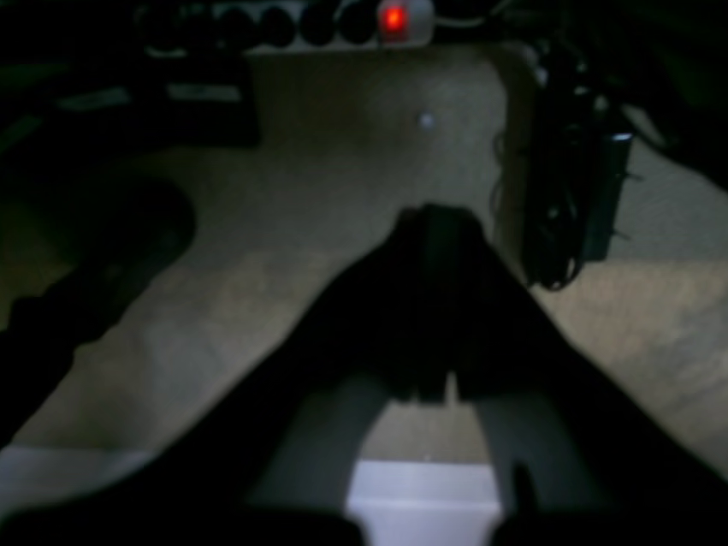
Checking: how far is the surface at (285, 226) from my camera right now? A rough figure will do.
approx. 32 inches

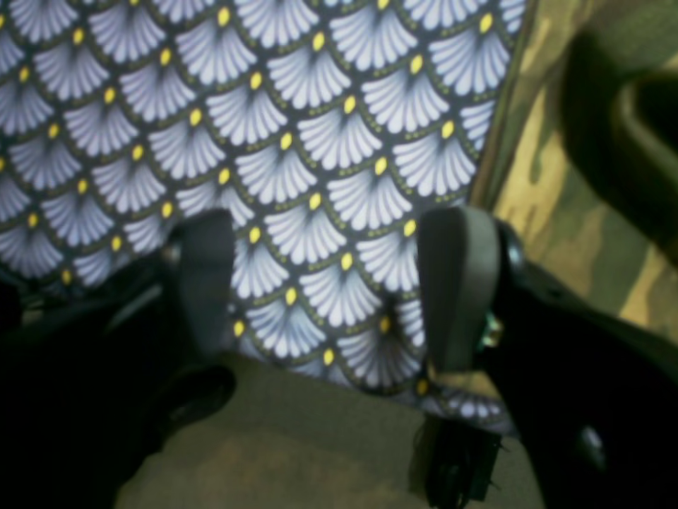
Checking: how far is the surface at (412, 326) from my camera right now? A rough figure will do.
approx. 6 inches

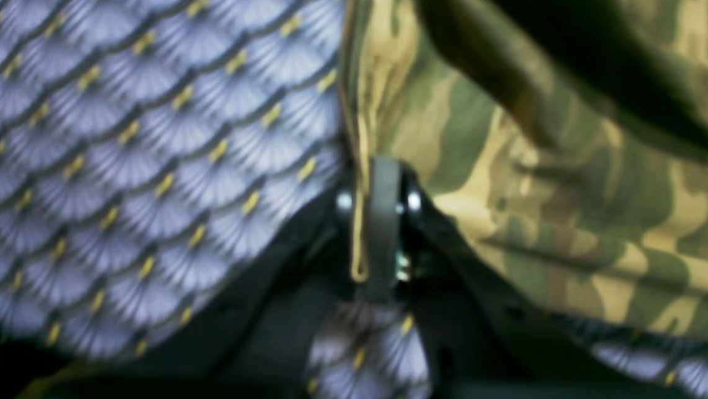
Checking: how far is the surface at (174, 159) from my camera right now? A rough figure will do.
approx. 6 inches

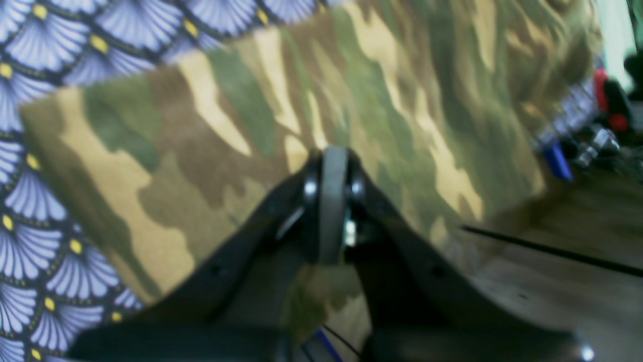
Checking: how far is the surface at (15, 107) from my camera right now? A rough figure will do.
approx. 4 inches

